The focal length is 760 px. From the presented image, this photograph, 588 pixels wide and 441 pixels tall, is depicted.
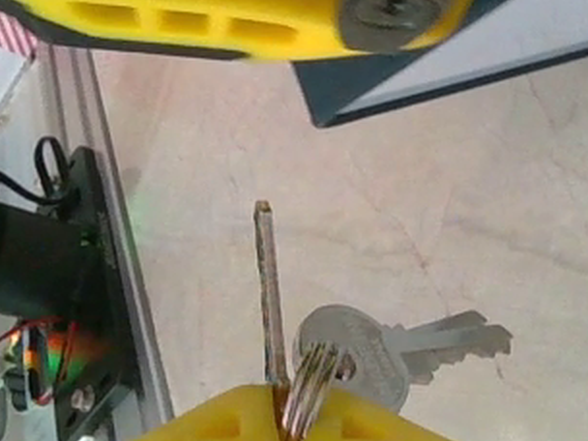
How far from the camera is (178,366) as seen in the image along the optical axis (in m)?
0.378

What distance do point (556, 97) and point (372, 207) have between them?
85mm

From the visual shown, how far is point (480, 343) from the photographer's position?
0.350ft

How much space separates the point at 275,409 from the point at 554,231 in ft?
0.587

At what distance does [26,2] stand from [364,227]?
21.5 cm

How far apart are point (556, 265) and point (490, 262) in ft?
0.080

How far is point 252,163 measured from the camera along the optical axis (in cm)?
38.0

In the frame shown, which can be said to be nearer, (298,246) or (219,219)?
(298,246)

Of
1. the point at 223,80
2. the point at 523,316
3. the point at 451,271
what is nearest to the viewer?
the point at 523,316

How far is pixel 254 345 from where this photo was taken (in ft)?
1.108

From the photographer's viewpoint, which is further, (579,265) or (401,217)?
(401,217)

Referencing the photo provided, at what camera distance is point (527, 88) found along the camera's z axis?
266 millimetres

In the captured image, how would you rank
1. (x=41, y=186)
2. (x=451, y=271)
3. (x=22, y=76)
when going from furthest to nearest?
(x=22, y=76) > (x=41, y=186) > (x=451, y=271)

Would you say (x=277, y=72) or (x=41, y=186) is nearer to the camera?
(x=277, y=72)

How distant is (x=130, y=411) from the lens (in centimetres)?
40.0

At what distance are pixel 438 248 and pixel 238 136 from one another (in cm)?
15.3

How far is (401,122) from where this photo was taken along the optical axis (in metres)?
0.309

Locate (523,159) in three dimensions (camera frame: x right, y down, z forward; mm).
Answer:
(78, -21, 260)

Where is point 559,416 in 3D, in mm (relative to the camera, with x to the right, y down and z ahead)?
(77, 56, 227)

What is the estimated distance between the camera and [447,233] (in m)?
0.275

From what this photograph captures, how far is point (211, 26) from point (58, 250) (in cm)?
35.6

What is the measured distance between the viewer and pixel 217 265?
0.378 m

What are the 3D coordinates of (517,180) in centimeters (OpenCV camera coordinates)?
(7.6, -1.4, 25.9)
